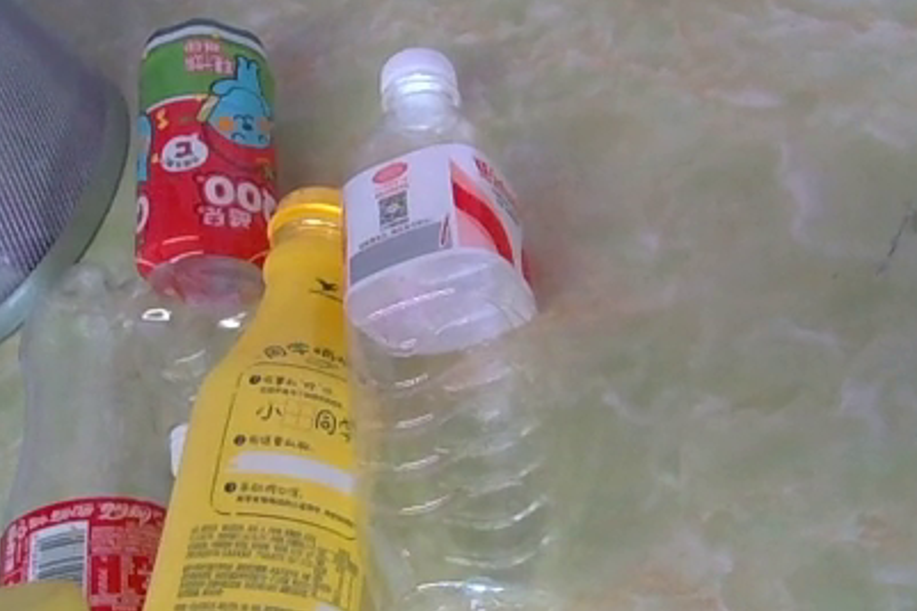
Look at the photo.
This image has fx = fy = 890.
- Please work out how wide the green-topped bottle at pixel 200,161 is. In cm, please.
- 5.7 cm
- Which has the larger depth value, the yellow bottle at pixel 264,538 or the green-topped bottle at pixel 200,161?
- the green-topped bottle
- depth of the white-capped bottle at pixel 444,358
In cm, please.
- 31.8 cm
